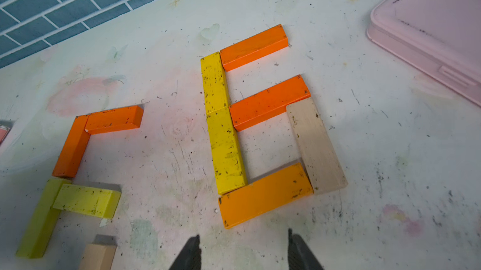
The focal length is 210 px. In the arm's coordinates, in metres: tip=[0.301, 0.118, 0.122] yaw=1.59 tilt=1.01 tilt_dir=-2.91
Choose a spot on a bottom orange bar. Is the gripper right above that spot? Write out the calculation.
Bottom orange bar: at (278, 189)
Going straight down, the gripper lands at: (279, 246)
Error right in the picture ≈ 0.006 m
Error up in the picture ≈ 0.043 m
Picture right, in the arm's axes = (cos(yaw), sin(yaw)) = (cos(1.59), sin(1.59)) = (-0.019, 1.000)
Picture up, in the arm's axes = (-sin(yaw), cos(yaw)) = (-1.000, -0.019)
Move = error right · picture right + error up · picture up = 0.006 · (-0.019, 1.000) + 0.043 · (-1.000, -0.019) = (-0.043, 0.005) m
Target = tip + move = (0.301, 0.118) + (-0.043, 0.005) = (0.258, 0.123) m
Distance to move = √((-0.043)² + 0.005²) = 0.043 m
Lined up (within 0.02 m)? 0.043 ≥ 0.02, so no
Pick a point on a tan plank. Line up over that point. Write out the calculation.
Tan plank: at (322, 164)
Going straight down, the gripper lands at: (279, 246)
Error right in the picture ≈ 0.046 m
Error up in the picture ≈ 0.061 m
Picture right, in the arm's axes = (cos(yaw), sin(yaw)) = (cos(1.59), sin(1.59)) = (-0.019, 1.000)
Picture up, in the arm's axes = (-sin(yaw), cos(yaw)) = (-1.000, -0.019)
Move = error right · picture right + error up · picture up = 0.046 · (-0.019, 1.000) + 0.061 · (-1.000, -0.019) = (-0.062, 0.045) m
Target = tip + move = (0.301, 0.118) + (-0.062, 0.045) = (0.239, 0.163) m
Distance to move = √((-0.062)² + 0.045²) = 0.077 m
Lined up before moving (within 0.02 m)? 0.077 ≥ 0.02, so no
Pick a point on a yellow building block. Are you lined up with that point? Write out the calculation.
Yellow building block: at (230, 173)
Going straight down, the gripper lands at: (279, 246)
Error right in the picture ≈ -0.041 m
Error up in the picture ≈ 0.061 m
Picture right, in the arm's axes = (cos(yaw), sin(yaw)) = (cos(1.59), sin(1.59)) = (-0.019, 1.000)
Picture up, in the arm's axes = (-sin(yaw), cos(yaw)) = (-1.000, -0.019)
Move = error right · picture right + error up · picture up = -0.041 · (-0.019, 1.000) + 0.061 · (-1.000, -0.019) = (-0.060, -0.042) m
Target = tip + move = (0.301, 0.118) + (-0.060, -0.042) = (0.241, 0.076) m
Distance to move = √((-0.060)² + (-0.042)²) = 0.073 m
Lined up (within 0.02 m)? 0.073 ≥ 0.02, so no
